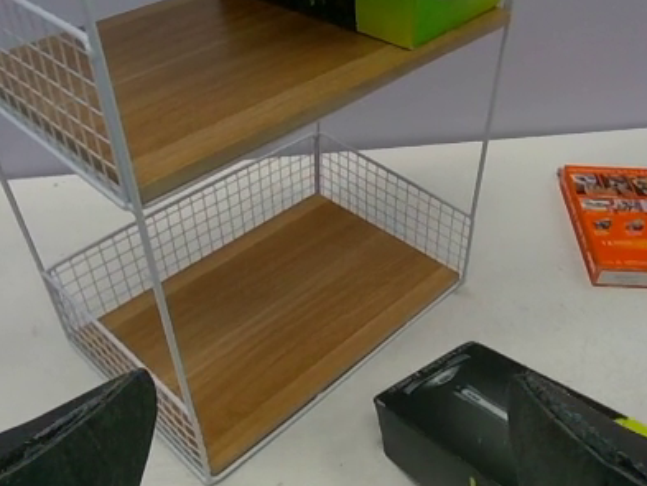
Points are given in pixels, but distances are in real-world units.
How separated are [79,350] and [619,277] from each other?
19.22 inches

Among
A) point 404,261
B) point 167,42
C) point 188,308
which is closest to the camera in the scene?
point 167,42

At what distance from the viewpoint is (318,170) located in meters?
0.718

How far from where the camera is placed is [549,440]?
11.5cm

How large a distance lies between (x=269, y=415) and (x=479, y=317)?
214 mm

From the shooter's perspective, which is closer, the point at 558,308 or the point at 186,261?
the point at 558,308

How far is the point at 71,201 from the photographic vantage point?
0.715m

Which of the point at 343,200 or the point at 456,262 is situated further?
the point at 343,200

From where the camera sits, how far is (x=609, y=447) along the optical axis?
0.303 ft

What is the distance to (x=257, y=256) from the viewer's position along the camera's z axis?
2.040 feet

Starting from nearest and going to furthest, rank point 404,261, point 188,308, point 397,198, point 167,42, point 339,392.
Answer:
1. point 167,42
2. point 339,392
3. point 188,308
4. point 404,261
5. point 397,198

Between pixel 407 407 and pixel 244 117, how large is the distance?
0.217m

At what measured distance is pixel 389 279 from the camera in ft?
1.949

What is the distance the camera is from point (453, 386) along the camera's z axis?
43.9 centimetres

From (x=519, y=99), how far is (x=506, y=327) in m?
0.337

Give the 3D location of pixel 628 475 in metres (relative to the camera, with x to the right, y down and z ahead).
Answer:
(0.041, 0.031, 0.082)

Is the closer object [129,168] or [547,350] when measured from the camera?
[129,168]

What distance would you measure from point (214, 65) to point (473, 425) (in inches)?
10.70

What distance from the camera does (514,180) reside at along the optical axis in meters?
0.738

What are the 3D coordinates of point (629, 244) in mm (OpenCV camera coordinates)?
(295, 1, 610)

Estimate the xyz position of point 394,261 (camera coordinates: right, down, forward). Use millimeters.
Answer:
(67, 18, 613)

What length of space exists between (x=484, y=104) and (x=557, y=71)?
0.090m

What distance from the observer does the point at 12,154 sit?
0.738 m
